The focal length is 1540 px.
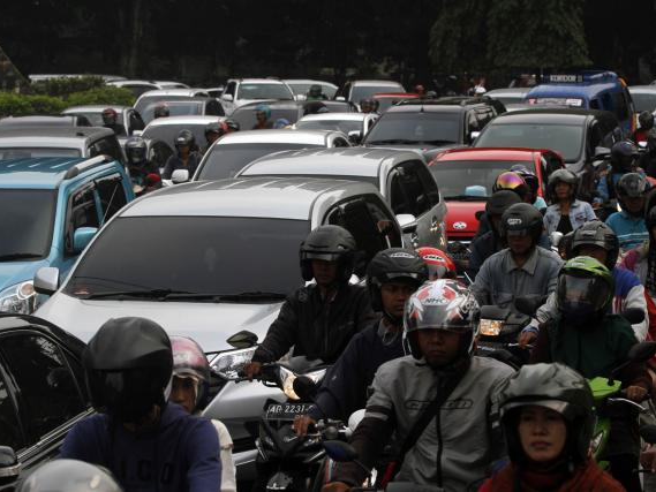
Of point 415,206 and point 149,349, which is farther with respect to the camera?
point 415,206

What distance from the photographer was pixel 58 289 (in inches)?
384

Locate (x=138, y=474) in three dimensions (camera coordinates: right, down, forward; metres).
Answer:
(-0.59, 0.72, 4.81)

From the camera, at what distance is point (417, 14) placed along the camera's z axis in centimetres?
6097

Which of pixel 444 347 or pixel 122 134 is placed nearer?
pixel 444 347

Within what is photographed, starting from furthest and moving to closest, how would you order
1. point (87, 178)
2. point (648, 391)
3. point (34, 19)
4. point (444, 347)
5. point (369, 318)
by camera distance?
point (34, 19) > point (87, 178) > point (369, 318) > point (648, 391) > point (444, 347)

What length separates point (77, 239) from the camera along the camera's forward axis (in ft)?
39.6

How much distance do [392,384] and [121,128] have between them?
22584 mm

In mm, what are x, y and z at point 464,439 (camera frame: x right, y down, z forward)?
(492, 700, 5547)

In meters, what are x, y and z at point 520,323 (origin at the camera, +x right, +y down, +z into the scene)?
(1.11, 0.44, 8.84)

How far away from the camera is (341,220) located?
33.7ft

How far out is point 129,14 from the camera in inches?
2497

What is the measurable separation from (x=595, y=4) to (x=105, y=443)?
181ft

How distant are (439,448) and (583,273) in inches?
68.3

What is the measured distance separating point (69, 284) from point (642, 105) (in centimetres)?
2567

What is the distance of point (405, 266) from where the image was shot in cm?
721

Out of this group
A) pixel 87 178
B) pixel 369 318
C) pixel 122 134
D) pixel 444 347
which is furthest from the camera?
pixel 122 134

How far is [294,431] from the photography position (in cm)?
659

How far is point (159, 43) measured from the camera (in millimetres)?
65117

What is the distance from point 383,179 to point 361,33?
165 ft

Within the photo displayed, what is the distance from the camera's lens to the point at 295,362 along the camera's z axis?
26.0 ft

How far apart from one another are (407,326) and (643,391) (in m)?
1.44

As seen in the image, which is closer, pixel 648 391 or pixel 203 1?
pixel 648 391
